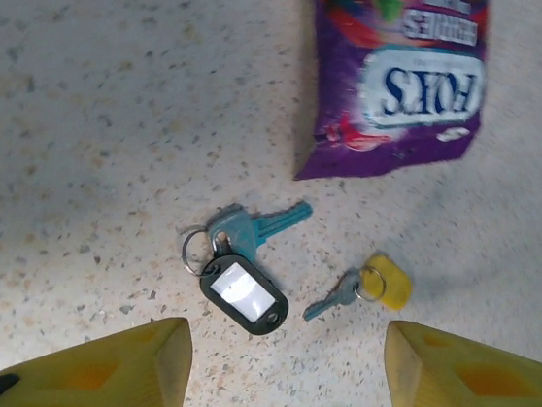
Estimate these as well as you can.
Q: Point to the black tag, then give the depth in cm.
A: (x=244, y=293), 15.7cm
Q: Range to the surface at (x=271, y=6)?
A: 15.1cm.
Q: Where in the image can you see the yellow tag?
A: (x=385, y=281)
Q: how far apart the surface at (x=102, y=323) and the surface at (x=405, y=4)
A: 16.8cm.
